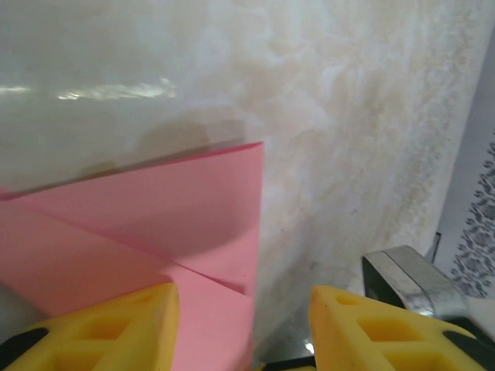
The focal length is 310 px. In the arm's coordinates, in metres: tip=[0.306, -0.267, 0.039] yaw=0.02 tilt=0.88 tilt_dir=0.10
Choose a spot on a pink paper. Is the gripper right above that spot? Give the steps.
Pink paper: pixel (188, 212)
Spot straight below the gripper: (199, 271)
Gap right in the image ~ -0.002 m
Gap up in the image ~ 0.025 m
Image right, in the arm's axes = (cos(yaw), sin(yaw)) = (cos(0.02), sin(0.02)) = (1.000, 0.020)
Image up, in the arm's axes = (-sin(yaw), cos(yaw)) = (-0.020, 1.000)
Move = gap right * image right + gap up * image up = -0.002 * (1.000, 0.020) + 0.025 * (-0.020, 1.000) = (-0.003, 0.025) m
New position = tip + move = (0.306, -0.267) + (-0.003, 0.025) = (0.303, -0.242) m
Distance to move = sqrt((-0.003)**2 + 0.025**2) = 0.025 m
Lined up (within 0.02 m)? 0.025 >= 0.02, so no
